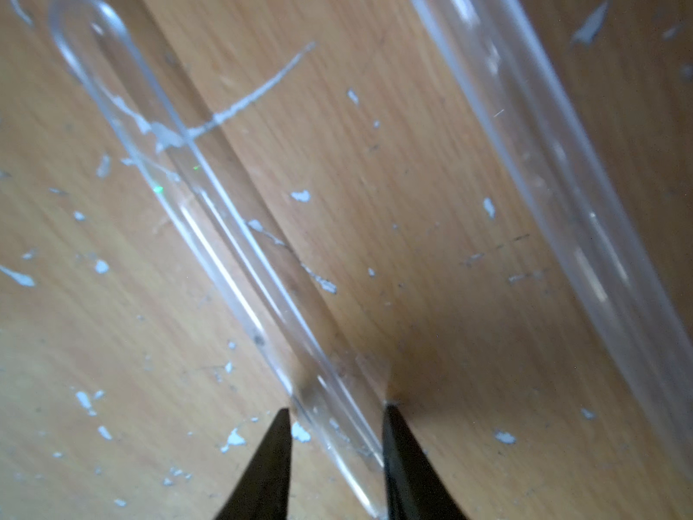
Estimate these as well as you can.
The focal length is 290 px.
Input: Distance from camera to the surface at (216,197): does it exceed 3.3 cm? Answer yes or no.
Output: Yes
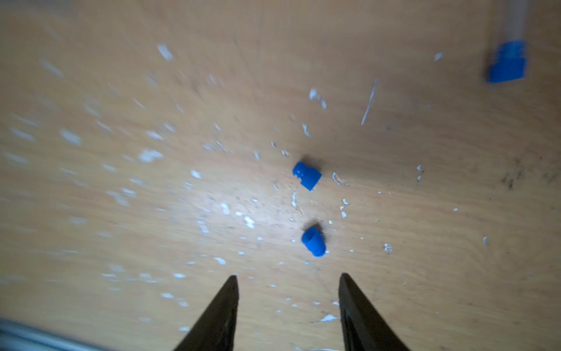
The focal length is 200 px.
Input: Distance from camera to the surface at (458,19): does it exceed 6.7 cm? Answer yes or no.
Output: Yes
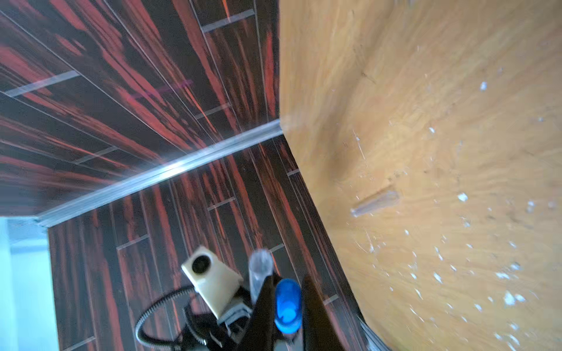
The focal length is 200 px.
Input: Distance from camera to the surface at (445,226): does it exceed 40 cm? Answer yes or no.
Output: No
